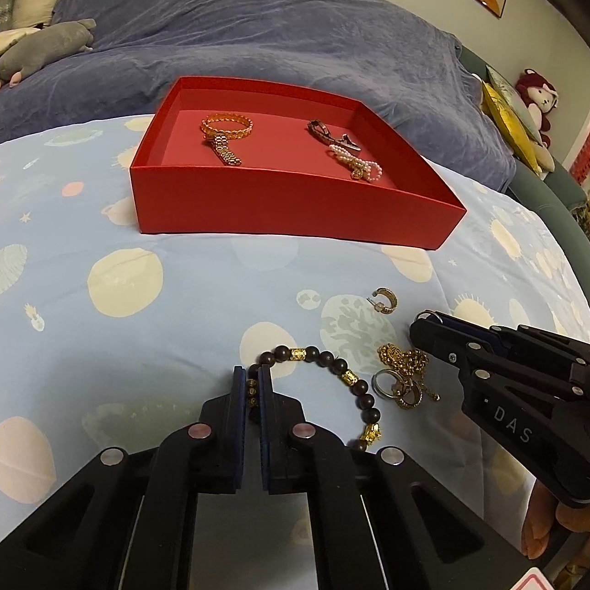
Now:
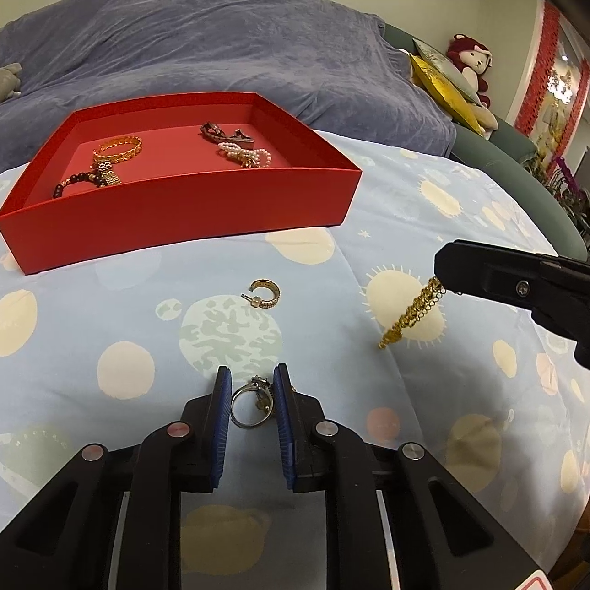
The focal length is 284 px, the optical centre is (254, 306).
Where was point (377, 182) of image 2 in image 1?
hidden
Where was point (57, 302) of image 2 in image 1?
[188, 270]
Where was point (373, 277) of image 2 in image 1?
[459, 302]
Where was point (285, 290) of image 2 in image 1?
[400, 301]
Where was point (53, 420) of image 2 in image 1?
[186, 393]
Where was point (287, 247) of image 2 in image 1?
[399, 262]
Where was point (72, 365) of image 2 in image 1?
[211, 338]
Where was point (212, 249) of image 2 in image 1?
[340, 250]
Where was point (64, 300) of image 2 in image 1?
[196, 269]
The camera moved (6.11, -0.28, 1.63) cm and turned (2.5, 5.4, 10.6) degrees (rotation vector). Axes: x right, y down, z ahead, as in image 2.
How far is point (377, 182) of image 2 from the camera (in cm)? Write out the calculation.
Same point in image 1: hidden, so can't triangulate
Estimated depth ≈ 26.9 cm
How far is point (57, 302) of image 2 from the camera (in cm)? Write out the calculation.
Same point in image 1: (188, 270)
Lens distortion: too large to triangulate
Estimated depth ≈ 13.8 cm
